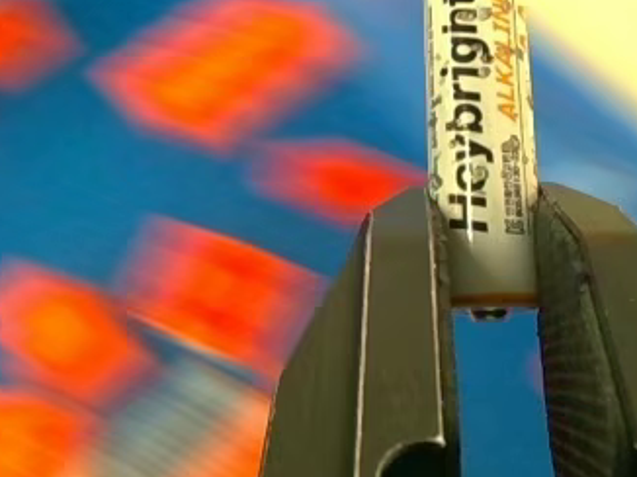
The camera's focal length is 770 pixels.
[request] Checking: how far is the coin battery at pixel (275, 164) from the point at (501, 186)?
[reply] Not in this picture
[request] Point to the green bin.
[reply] No green bin in view
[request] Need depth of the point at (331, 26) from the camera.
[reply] 8.8 in
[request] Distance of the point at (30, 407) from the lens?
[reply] 7.6 in
